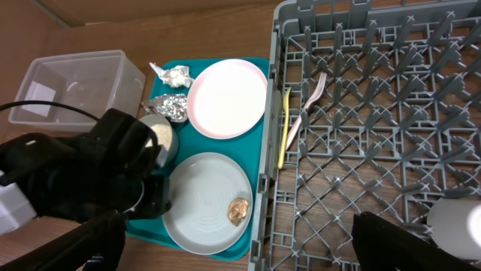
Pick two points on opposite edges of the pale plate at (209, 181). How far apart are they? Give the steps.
True size ≈ 18.8 cm
Edge pixels: (200, 254), (217, 154)
Size in pixels = √((217 - 200)² + (254 - 154)²) = 101 px
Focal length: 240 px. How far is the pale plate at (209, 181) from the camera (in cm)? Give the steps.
Distance from the camera = focal length · true size / size in pixels = 240 · 18.8 / 101 = 44.7 cm
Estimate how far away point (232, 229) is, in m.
0.448
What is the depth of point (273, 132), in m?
0.416
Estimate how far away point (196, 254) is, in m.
0.440
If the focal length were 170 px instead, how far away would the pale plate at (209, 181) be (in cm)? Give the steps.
Distance from the camera = focal length · true size / size in pixels = 170 · 18.8 / 101 = 31.6 cm
